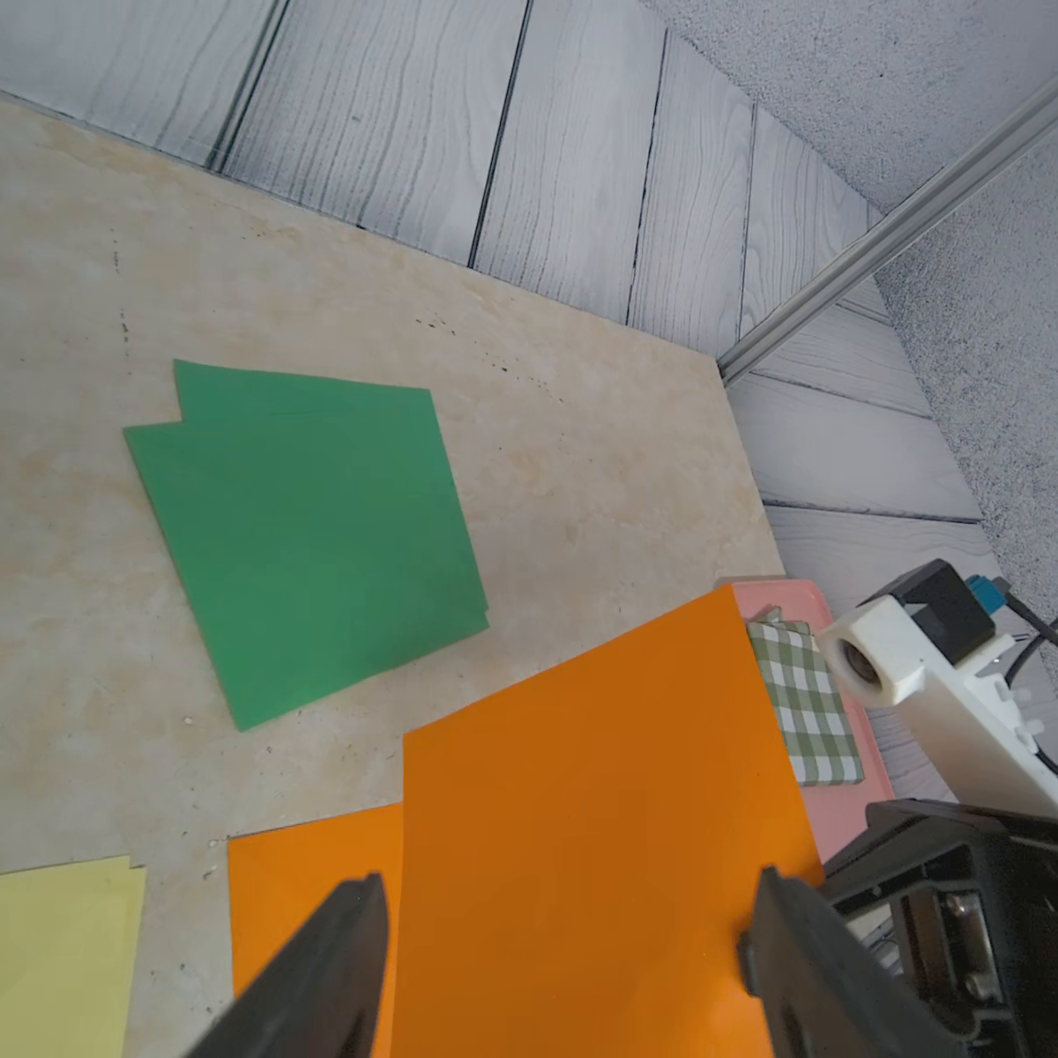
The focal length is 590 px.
Q: Work out how far the pink tray seen at x=760, y=592 is from the camera's viewpoint. Report lengths in millimetres.
A: The pink tray seen at x=760, y=592 sits about 698 mm away.
Q: Let's figure out how wide the green sheet seen at x=301, y=490 is. Report lengths in millimetres.
A: My estimate is 212 mm.
Q: Could you estimate how far the green sheet seen at x=301, y=490 is from the camera? Report lengths in millimetres.
A: Roughly 414 mm.
